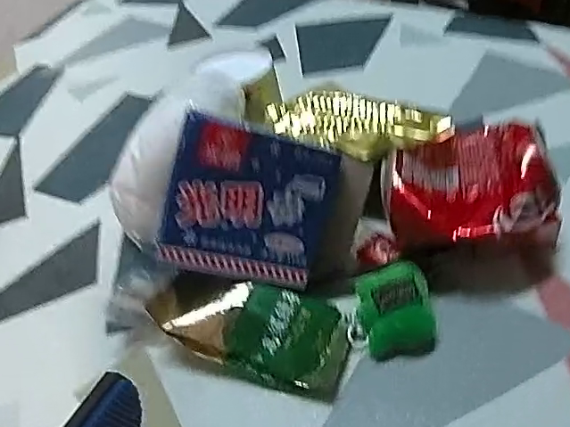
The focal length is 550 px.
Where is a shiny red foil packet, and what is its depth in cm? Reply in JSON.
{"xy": [475, 185], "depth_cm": 32.1}
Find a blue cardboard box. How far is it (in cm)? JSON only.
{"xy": [251, 212], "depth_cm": 27.8}
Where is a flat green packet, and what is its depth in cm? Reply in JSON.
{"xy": [287, 337], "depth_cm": 27.6}
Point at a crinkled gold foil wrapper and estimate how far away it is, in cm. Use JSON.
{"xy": [354, 119], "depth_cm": 35.5}
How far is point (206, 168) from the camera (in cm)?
26.4
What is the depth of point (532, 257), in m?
0.332
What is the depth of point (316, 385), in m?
0.272
